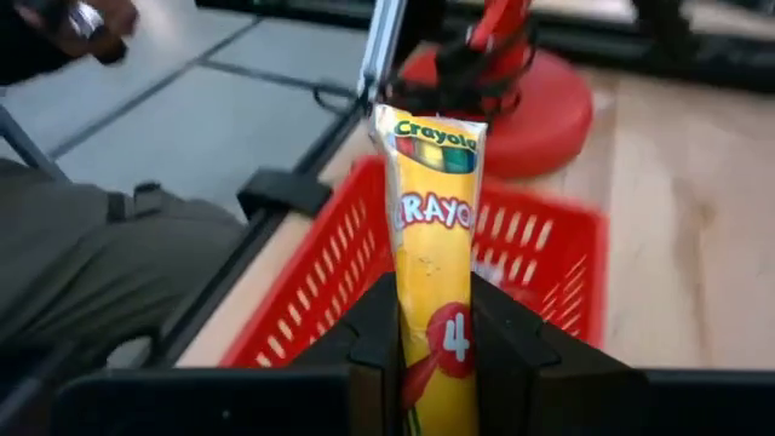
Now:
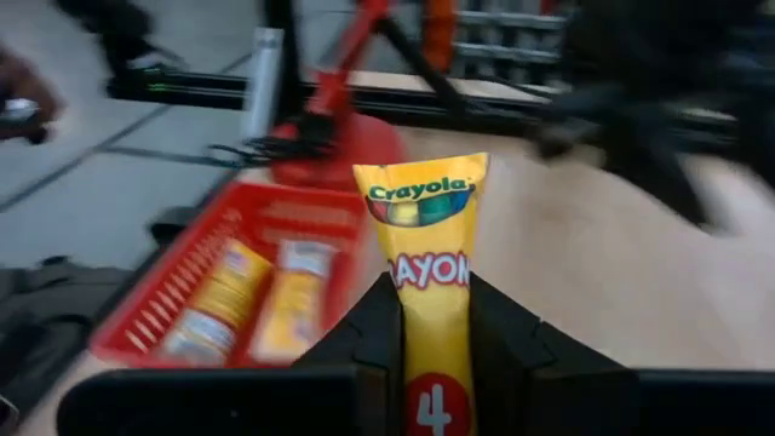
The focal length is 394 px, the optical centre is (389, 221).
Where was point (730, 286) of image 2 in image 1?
out of view
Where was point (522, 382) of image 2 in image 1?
on the gripper
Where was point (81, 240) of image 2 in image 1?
[180, 154]
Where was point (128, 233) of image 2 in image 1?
[222, 152]
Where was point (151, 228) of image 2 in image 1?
[239, 195]
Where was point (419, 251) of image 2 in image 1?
moved
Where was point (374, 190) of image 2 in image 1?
moved
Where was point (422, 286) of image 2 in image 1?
moved
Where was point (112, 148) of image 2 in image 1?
[210, 61]
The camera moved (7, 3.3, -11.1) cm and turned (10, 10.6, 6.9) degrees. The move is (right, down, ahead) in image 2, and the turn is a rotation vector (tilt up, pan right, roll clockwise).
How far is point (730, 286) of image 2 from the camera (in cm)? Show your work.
In image 1: out of view, so can't triangulate
Estimated depth ≈ 30.4 cm
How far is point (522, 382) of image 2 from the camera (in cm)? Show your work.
In image 1: it moves with the camera, so can't triangulate
Estimated depth ≈ 6.1 cm
